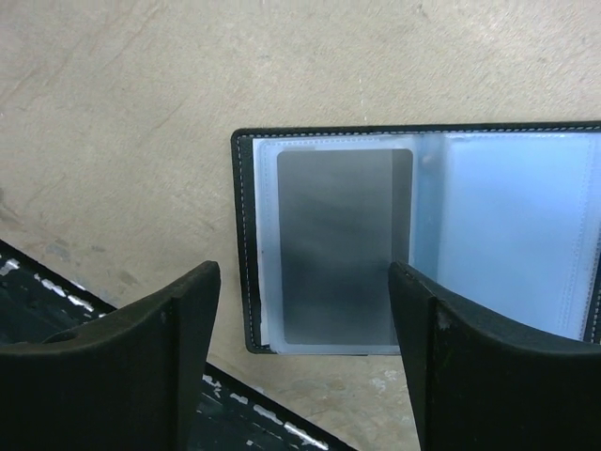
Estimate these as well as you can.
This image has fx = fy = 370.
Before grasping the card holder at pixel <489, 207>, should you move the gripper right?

yep

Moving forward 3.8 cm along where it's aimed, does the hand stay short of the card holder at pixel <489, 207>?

nope

